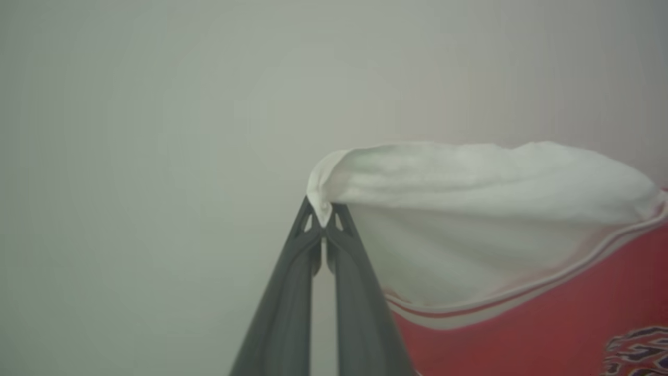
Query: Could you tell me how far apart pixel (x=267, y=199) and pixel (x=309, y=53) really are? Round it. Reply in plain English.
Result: About 0.18 meters, straight-line.
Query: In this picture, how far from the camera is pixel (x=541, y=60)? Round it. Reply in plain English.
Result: 0.30 meters or so.
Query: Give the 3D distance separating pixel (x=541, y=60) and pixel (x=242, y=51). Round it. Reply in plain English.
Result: I get 0.36 meters.
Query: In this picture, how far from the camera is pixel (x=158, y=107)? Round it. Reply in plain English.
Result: 0.29 meters.
